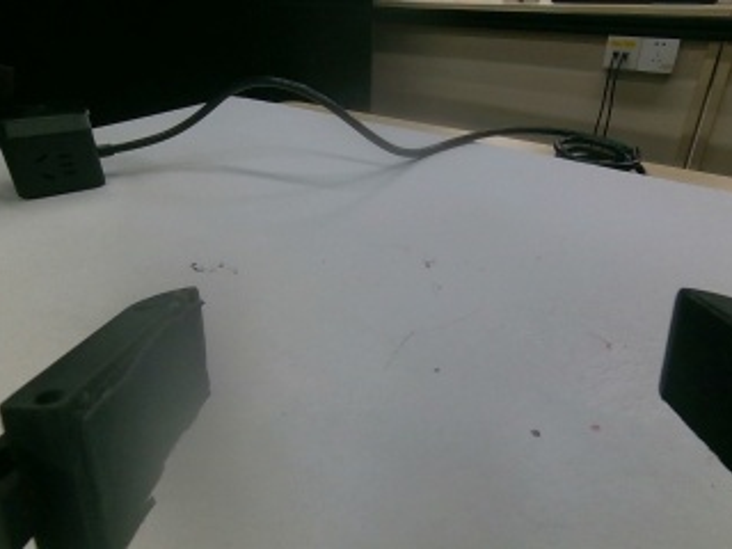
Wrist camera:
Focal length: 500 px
Query: Distance of the spot at [287, 234] from the lens?
1) 588 mm
2) 316 mm
3) 1096 mm
Result: 2) 316 mm
Query: From the camera's viewpoint, is the spot at [53, 277] closer in than the spot at [680, 40]?
1) Yes
2) No
Result: 1) Yes
Query: Which object lies further away from the lens, the spot at [703, 161] or the spot at [378, 470]?
1) the spot at [378, 470]
2) the spot at [703, 161]
Result: 2) the spot at [703, 161]
